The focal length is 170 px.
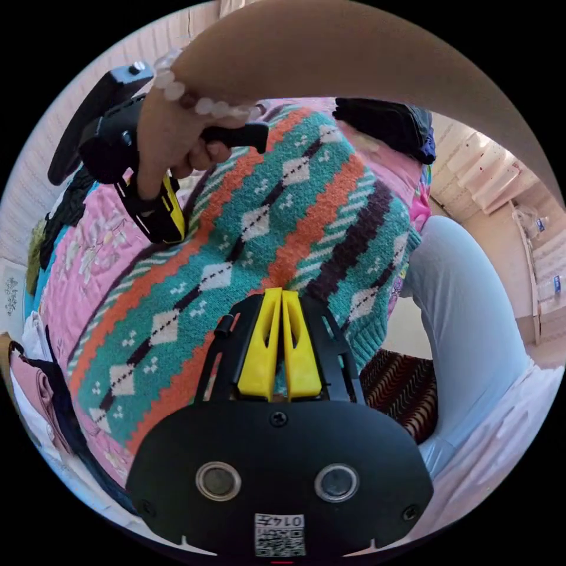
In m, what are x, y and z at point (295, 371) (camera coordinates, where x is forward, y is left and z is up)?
(0.068, -0.004, -0.036)

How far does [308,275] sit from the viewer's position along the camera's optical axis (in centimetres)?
17.7

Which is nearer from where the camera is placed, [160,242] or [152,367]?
[152,367]

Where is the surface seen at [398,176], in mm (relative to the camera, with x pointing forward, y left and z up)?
(255, -239, 240)

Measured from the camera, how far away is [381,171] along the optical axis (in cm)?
24.6

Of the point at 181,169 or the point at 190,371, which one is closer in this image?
the point at 181,169

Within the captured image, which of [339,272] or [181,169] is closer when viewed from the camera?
[181,169]

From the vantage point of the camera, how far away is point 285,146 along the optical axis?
16.1 cm

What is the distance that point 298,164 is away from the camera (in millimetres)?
164

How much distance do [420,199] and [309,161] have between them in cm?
28.8

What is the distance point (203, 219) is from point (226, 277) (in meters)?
0.083

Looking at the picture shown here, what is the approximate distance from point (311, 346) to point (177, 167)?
183 millimetres

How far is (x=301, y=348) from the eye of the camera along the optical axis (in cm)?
7.8

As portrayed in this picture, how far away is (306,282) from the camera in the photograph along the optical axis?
17.7 cm

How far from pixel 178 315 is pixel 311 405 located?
16.2 cm

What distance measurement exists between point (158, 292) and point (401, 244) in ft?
0.967

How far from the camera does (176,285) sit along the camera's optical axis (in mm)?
161

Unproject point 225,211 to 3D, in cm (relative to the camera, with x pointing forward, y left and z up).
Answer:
(17.3, 7.0, 9.0)

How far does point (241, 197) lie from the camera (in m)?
0.170

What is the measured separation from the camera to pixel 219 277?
0.171 m

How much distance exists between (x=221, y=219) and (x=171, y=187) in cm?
7.1
